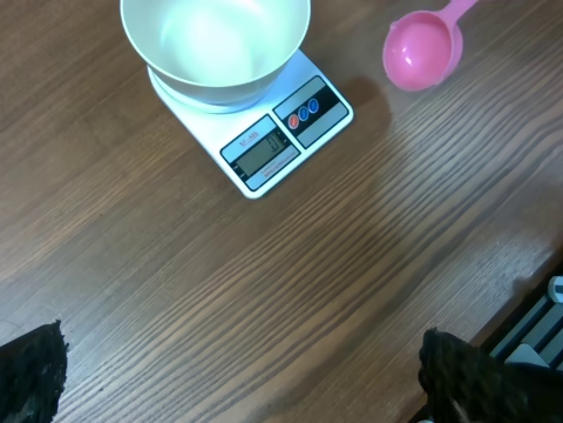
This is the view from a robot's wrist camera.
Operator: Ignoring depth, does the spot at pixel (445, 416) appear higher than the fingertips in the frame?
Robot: No.
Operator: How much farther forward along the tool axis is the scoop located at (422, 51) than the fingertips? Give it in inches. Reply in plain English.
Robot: In the pointing direction, the distance still to close between the jaws and the scoop located at (422, 51) is 12.7in.
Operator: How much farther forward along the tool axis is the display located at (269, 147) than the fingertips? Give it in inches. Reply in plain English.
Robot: In the pointing direction, the distance still to close between the jaws and the display located at (269, 147) is 12.3in.
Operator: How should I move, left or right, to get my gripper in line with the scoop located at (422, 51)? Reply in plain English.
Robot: Horizontally, the scoop located at (422, 51) is offset from the gripper to the right.
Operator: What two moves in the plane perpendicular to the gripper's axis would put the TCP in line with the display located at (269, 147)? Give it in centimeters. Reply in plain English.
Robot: To line the gripper up with the display located at (269, 147) in its own frame, it should move 1.8cm to the right and 4.1cm down.
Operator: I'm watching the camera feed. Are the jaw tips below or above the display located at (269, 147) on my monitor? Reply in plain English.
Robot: In the photo, the jaw tips are below the display located at (269, 147).
